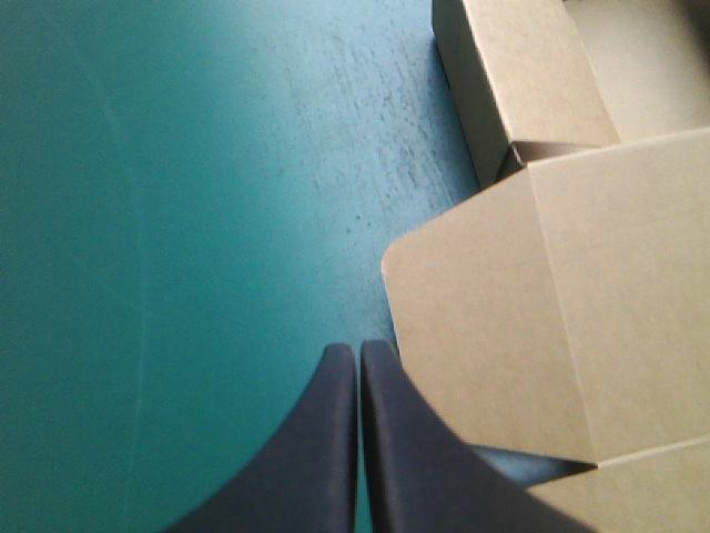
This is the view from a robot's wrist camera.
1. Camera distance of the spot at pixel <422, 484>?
Maybe 6.7cm.
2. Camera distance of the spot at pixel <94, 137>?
Maybe 48.5cm.
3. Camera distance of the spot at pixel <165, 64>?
Maybe 50.7cm.
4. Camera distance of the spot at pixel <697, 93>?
Maybe 43.7cm.
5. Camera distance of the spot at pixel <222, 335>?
Maybe 40.5cm.
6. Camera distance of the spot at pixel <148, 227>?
Maybe 44.6cm.
